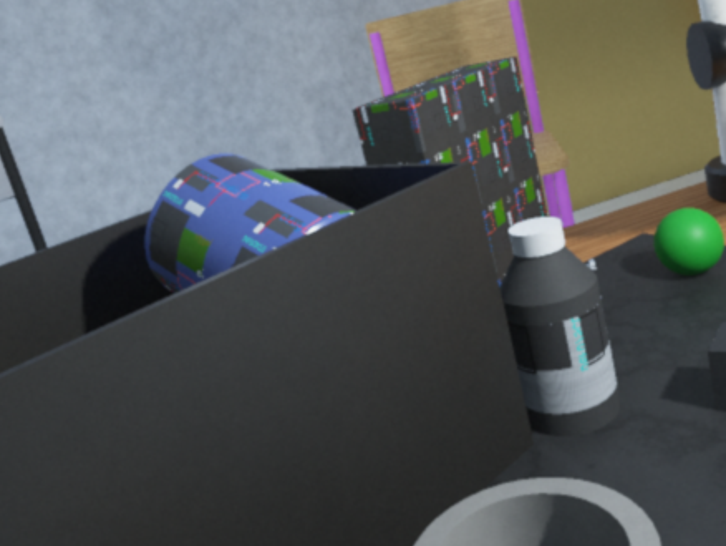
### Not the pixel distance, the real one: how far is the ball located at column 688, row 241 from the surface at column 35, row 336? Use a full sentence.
The distance from the ball located at column 688, row 241 to the surface at column 35, row 336 is 0.45 m.

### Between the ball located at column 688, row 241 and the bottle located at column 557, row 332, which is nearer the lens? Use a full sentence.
Of the bottle located at column 557, row 332 and the ball located at column 688, row 241, the lower depth value goes to the bottle.

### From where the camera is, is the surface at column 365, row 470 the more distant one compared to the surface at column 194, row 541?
Yes.

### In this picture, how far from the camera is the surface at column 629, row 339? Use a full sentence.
The z-distance from the camera to the surface at column 629, row 339 is 0.54 m.

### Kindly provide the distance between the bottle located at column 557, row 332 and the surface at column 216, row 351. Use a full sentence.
Between the bottle located at column 557, row 332 and the surface at column 216, row 351, the distance is 0.20 m.

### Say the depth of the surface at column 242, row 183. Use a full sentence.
The surface at column 242, row 183 sits 0.41 m from the camera.

